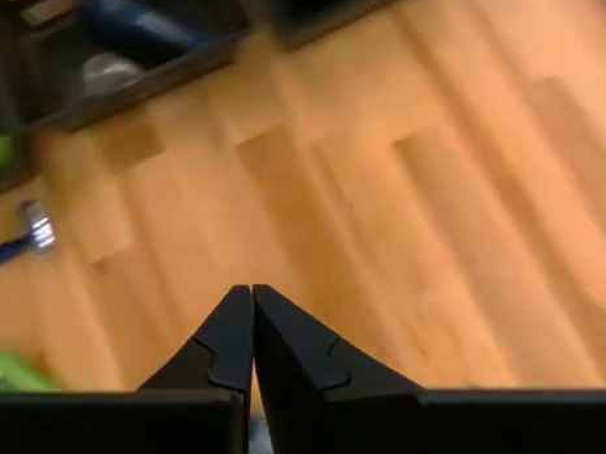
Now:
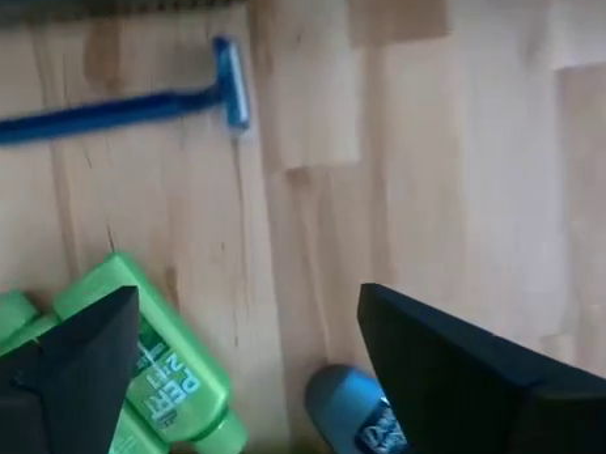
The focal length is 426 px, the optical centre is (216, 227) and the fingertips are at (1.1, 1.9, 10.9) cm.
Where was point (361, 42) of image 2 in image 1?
[115, 171]
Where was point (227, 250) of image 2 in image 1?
[71, 326]
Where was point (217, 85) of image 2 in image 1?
[30, 229]
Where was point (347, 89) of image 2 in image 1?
[114, 202]
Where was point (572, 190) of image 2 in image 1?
[274, 214]
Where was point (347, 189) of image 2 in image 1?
[132, 262]
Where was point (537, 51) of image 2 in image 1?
[220, 141]
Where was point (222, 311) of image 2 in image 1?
[81, 368]
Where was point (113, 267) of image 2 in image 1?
out of view
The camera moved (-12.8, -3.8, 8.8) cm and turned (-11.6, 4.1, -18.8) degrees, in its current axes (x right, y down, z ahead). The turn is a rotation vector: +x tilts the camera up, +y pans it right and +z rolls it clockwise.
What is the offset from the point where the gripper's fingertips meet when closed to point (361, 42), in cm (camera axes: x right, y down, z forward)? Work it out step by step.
Same point in image 1: (115, 171)
Lens distortion: small
Corrected for the turn = (115, 171) rotated by (11.6, -4.1, 18.8) degrees = (116, 41)
Parallax in x = 116 - 361 = -245 px
Pixels from centre = 116 - 216 = -100 px
Depth = (focal length * move right - pixels from centre * move ahead) / parallax = (426 * (-12.8) - (-100) * 8.8) / (-245) = (-5452.8 - (-880)) / (-245) = -4572.8 / (-245) = 18.7 cm
Right of the camera = (x - centre x) * depth / focal length = (361 - 216) * 18.7 / 426 = 6.4 cm
Down from the camera = (y - centre y) * depth / focal length = (42 - 227) * 18.7 / 426 = -8.1 cm
Offset = (right, down, depth) - fingertips = (6.4, -8.1, 18.7) - (1.1, 1.9, 10.9) = (5.3, -10.0, 7.8) cm
Is that point where the fingertips would close? no
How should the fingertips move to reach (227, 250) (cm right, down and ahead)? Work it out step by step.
Same point in image 1: (71, 326)
Lens distortion: small
Corrected for the turn = (71, 326) rotated by (11.6, -4.1, 18.8) degrees = (28, 184)
Parallax in x = 28 - 227 = -199 px
Pixels from centre = 28 - 216 = -188 px
Depth = (focal length * move right - pixels from centre * move ahead) / parallax = (426 * (-12.8) - (-188) * 8.8) / (-199) = (-5452.8 - (-1654.4)) / (-199) = -3798.4 / (-199) = 19.1 cm
Right of the camera = (x - centre x) * depth / focal length = (227 - 216) * 19.1 / 426 = 0.5 cm
Down from the camera = (y - centre y) * depth / focal length = (250 - 227) * 19.1 / 426 = 1.0 cm
Offset = (right, down, depth) - fingertips = (0.5, 1.0, 19.1) - (1.1, 1.9, 10.9) = (-0.6, -0.9, 8.2) cm
Is that point where the fingertips would close? no
